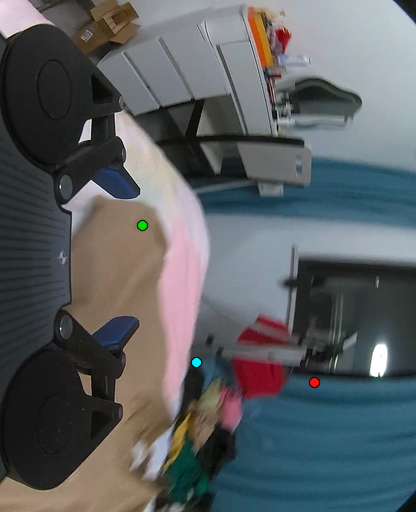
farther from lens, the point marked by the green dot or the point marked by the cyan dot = point marked by the cyan dot
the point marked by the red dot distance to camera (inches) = 42.9
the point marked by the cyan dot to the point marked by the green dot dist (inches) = 44.6
